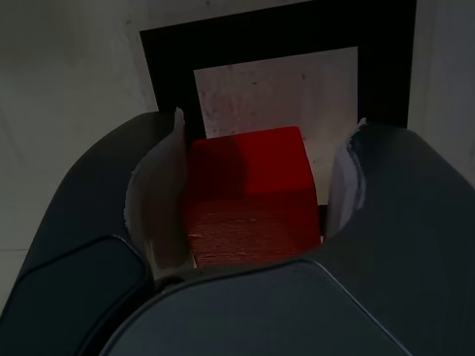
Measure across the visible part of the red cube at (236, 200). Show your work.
True size ≈ 3.9 cm
Endpoints: (183, 208), (314, 189)
Size in the image = √((314 − 183)² + (208 − 189)²) = 132 px
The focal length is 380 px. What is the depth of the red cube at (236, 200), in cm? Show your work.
Depth = focal length × true size ÷ size in the image = 380 × 3.9 ÷ 132 = 11.2 cm
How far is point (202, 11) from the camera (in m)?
0.140
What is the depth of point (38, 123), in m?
0.177
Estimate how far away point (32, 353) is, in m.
0.061
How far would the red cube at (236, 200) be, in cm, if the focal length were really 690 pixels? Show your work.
Depth = focal length × true size ÷ size in the image = 690 × 3.9 ÷ 132 = 20.4 cm
